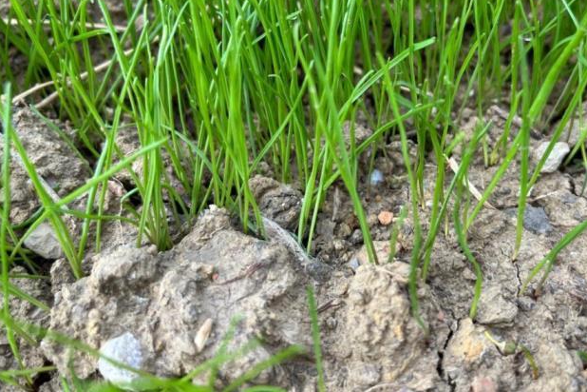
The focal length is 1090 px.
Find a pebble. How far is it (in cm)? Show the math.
Pixel: (123, 356)
Edge pixels: (116, 384), (126, 332)
Apparent size = √((126 − 116)² + (384 − 332)²) = 53 px
Real size ≈ 1.4 cm
Distance from the camera = focal length × real size ÷ apparent size = 1090 × 1.4 ÷ 53 = 28.8 cm
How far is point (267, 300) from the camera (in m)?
0.30
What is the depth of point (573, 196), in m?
0.34
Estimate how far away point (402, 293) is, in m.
0.29
